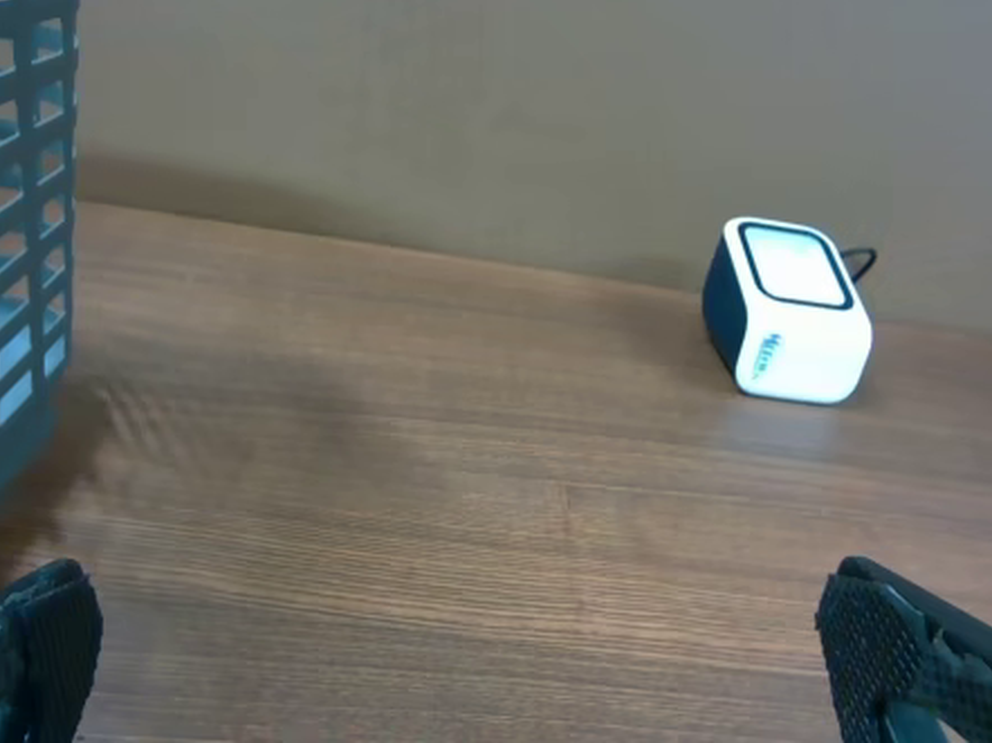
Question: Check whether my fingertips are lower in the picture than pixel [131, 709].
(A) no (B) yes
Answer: A

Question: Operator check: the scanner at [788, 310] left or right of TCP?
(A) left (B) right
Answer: B

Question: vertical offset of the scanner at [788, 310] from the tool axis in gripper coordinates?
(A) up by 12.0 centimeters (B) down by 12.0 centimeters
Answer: B

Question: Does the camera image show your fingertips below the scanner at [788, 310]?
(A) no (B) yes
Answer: B

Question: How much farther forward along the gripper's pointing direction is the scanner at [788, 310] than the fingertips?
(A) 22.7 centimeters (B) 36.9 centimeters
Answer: B

